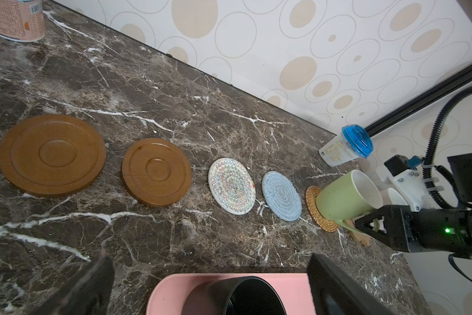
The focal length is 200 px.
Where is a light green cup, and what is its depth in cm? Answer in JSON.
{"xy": [340, 197], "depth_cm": 41.5}
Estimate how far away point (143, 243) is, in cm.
25.9
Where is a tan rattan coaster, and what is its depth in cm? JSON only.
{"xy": [316, 215], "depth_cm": 45.4}
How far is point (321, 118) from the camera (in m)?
0.739
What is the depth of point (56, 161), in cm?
24.8
